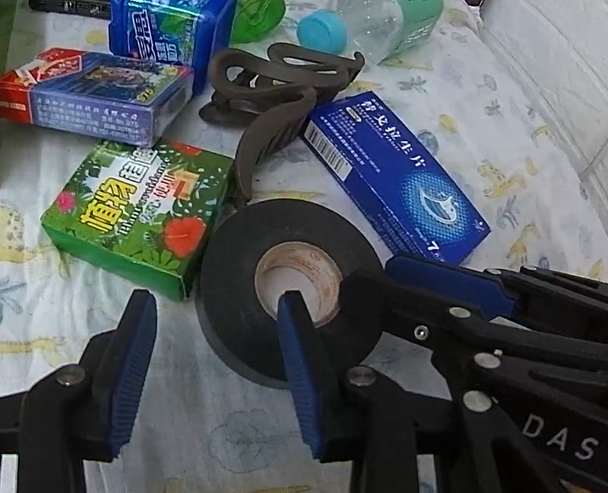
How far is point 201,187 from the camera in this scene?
0.144m

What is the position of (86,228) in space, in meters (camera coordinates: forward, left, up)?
(0.124, 0.076, 0.005)

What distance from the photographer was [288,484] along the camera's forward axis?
0.412ft

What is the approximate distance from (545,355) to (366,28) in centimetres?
22.1

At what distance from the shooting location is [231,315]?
0.131 meters

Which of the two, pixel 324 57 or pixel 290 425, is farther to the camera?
pixel 324 57

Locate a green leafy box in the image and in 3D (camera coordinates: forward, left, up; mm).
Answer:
(138, 211), at (133, 60, 12)

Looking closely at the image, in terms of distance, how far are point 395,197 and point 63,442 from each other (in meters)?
0.163

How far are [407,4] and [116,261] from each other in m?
0.239

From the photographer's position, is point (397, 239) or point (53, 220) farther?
point (397, 239)

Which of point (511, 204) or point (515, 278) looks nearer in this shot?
point (515, 278)

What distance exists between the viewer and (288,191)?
18.5cm

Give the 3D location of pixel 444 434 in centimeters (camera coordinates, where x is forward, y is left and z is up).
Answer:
(7.3, -3.1, -4.0)

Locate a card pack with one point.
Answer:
(93,97)

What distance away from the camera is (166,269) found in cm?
12.4

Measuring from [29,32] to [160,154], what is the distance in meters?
0.161

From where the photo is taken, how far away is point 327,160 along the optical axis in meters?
0.193

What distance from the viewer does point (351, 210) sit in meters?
0.191

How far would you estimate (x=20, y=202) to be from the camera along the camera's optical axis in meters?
0.136
